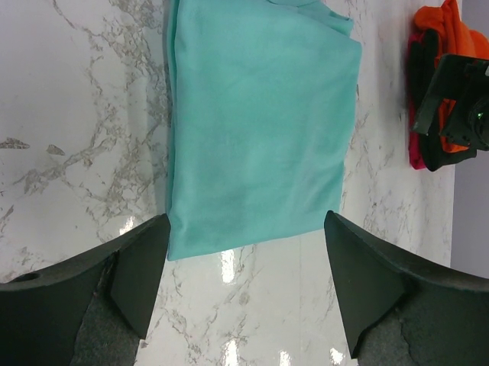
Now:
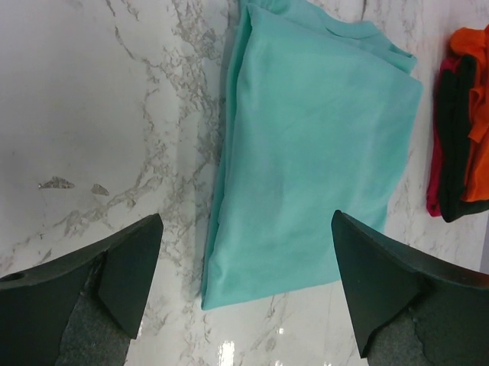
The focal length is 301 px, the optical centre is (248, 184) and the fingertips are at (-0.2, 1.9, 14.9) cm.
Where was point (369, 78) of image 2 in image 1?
[307, 39]
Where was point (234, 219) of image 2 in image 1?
[186, 172]
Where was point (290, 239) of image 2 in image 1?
[247, 192]
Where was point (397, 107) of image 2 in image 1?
[339, 66]
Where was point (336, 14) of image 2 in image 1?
out of view
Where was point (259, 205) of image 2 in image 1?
[210, 159]
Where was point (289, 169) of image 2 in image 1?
[237, 125]
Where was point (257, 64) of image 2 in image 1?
[190, 25]
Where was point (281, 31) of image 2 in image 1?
out of view
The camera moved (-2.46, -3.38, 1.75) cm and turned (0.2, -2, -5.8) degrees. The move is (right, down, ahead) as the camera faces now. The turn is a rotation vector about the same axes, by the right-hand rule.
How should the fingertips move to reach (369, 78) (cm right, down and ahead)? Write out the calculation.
Match in image 1: (307, 39)
Lens distortion: small
With the camera's turn undone = (307, 39) rotated by (-0.2, 2, 5.8) degrees = (332, 46)
Parallax in x = 332 - 369 = -37 px
Pixels from centre = 332 - 248 = 84 px
Depth = (focal length · move right - pixels from centre · move ahead) / parallax = (301 · (-2.46) - 84 · 1.75) / (-37) = (-740.46 - 147) / (-37) = -887.46 / (-37) = 24.0 cm
Right of the camera ≈ 9.7 cm
Down from the camera ≈ -8.6 cm
From the fingertips = (right, down, depth) - fingertips = (9.7, -8.6, 24.0) - (-0.2, 1.9, 14.9) = (9.9, -10.5, 9.1) cm
Would closing now pinch that exact spot? no
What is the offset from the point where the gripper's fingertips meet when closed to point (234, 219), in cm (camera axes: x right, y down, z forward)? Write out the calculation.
Match in image 1: (186, 172)
Lens distortion: small
With the camera's turn undone = (186, 172) rotated by (-0.2, 2, 5.8) degrees = (198, 167)
Parallax in y = 167 - 219 = -52 px
Pixels from centre = 167 - 184 = -17 px
Depth = (focal length · move down - pixels from centre · move ahead) / parallax = (301 · (-3.38) - (-17) · 1.75) / (-52) = (-1017.38 - (-29.75)) / (-52) = -987.63 / (-52) = 19.0 cm
Right of the camera = (x - centre x) · depth / focal length = (234 - 248) · 19.0 / 301 = -0.9 cm
Down from the camera = (y - centre y) · depth / focal length = (219 - 184) · 19.0 / 301 = 2.2 cm
From the fingertips = (right, down, depth) - fingertips = (-0.9, 2.2, 19.0) - (-0.2, 1.9, 14.9) = (-0.7, 0.3, 4.1) cm
Would closing now pinch that exact spot? no
